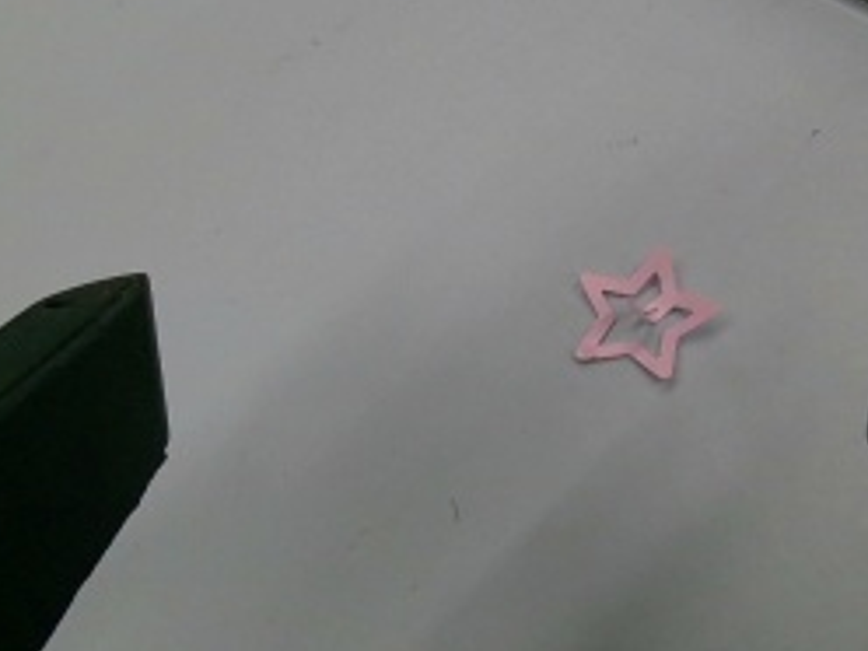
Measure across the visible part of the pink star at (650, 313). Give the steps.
Actual size ≈ 2.5 cm
Endpoints: (595, 311), (713, 317)
Size in the image = √((713 - 595)² + (317 - 311)²) = 118 px
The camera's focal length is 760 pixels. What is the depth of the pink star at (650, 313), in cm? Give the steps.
Distance = focal length · actual size / size in the image = 760 · 2.5 / 118 = 16.1 cm
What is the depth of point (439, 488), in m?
0.16
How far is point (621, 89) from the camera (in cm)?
19.9
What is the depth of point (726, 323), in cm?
16.2
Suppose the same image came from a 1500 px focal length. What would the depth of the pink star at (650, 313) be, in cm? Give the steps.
Distance = focal length · actual size / size in the image = 1500 · 2.5 / 118 = 31.8 cm
